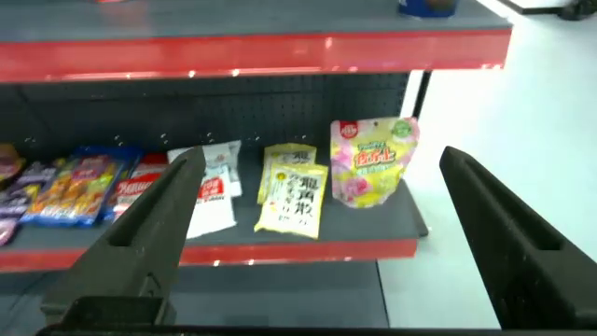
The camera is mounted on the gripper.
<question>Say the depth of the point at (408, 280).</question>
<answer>1134 mm</answer>
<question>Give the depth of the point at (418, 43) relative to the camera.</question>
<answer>330 mm</answer>
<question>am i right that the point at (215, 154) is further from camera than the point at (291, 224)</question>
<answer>yes</answer>
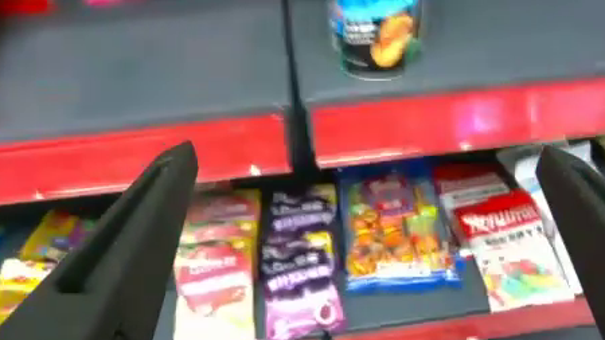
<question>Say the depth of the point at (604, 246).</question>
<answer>89 mm</answer>
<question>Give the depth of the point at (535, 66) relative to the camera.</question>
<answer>285 mm</answer>
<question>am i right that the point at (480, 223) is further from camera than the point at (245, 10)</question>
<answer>yes</answer>
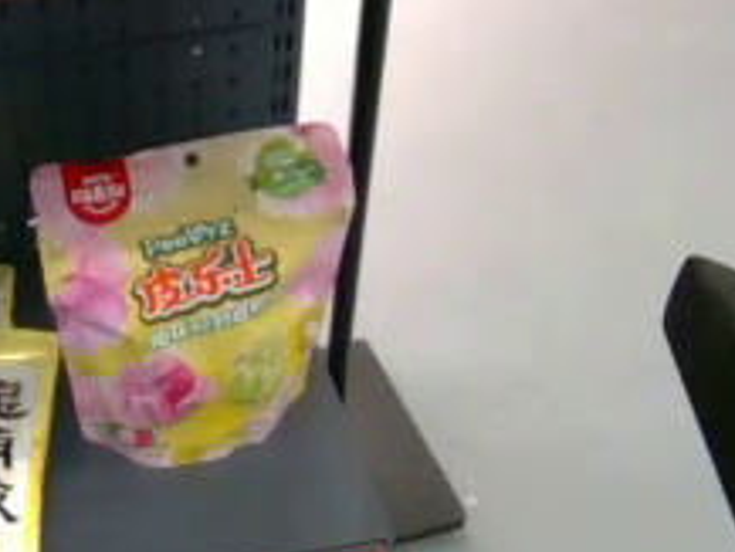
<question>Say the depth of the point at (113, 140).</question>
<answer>769 mm</answer>
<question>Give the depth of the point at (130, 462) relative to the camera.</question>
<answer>683 mm</answer>
